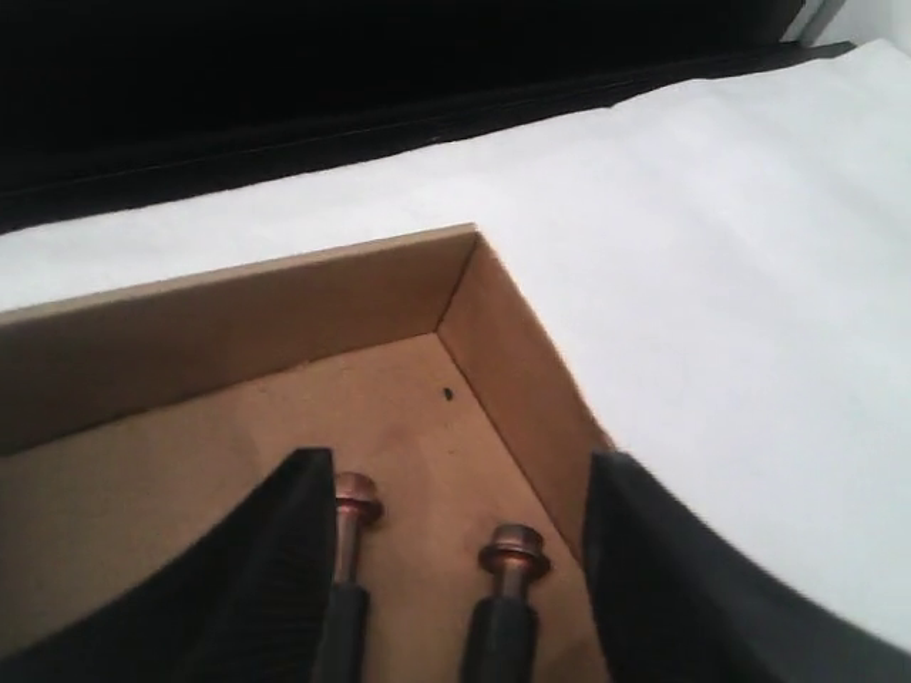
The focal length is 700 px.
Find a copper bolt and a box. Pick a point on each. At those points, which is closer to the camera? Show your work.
Copper bolt: pixel (514, 555), depth ≈ 19.8 cm
Box: pixel (400, 355), depth ≈ 24.9 cm
Depths: 19.8 < 24.9
Answer: copper bolt
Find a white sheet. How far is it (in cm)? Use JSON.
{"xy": [703, 238], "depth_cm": 35.8}
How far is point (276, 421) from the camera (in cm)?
21.7
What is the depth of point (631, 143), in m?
0.394
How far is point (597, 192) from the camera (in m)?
0.353
